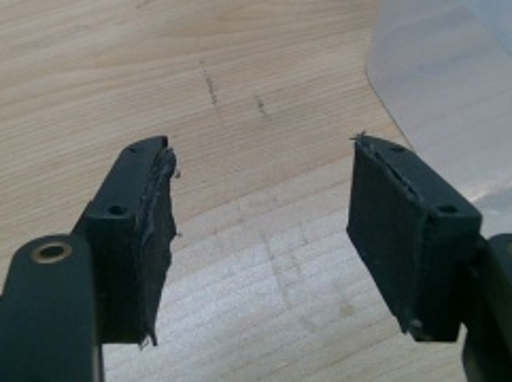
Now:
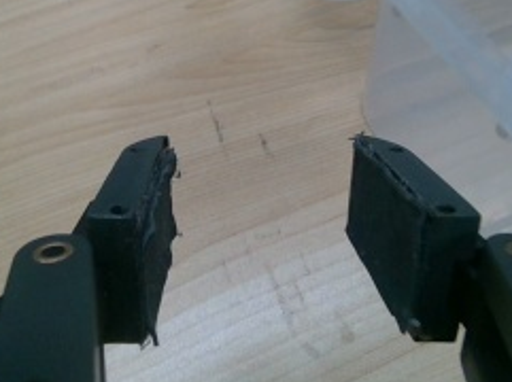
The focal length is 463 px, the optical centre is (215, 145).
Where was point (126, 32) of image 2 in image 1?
out of view
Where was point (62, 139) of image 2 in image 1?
[45, 100]
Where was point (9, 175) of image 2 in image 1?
out of view
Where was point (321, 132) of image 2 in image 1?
[322, 94]
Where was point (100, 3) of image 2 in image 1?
out of view
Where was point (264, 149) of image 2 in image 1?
[260, 112]
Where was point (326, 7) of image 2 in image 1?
out of view
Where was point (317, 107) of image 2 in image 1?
[318, 67]
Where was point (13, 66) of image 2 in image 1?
out of view
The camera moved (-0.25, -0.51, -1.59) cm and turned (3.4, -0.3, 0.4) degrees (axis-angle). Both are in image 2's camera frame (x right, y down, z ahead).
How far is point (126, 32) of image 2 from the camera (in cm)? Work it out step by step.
Match in image 1: out of view, so can't triangulate
Depth ≈ 30.4 cm
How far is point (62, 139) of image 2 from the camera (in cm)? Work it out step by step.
Match in image 1: (45, 100)
Lens distortion: small
With the camera's turn undone = (45, 100) rotated by (-3.4, 0.3, -0.4) degrees = (48, 129)
Parallax in x = 48 − 62 = -14 px
Pixels from centre = 48 − 215 = -167 px
Depth = (focal length × move right − pixels from centre × move ahead) / parallax = (463 × (-0.25) − (-167) × (-1.59)) / (-14) = (-115.75 − 265.53) / (-14) = -381.28 / (-14) = 27.2 cm
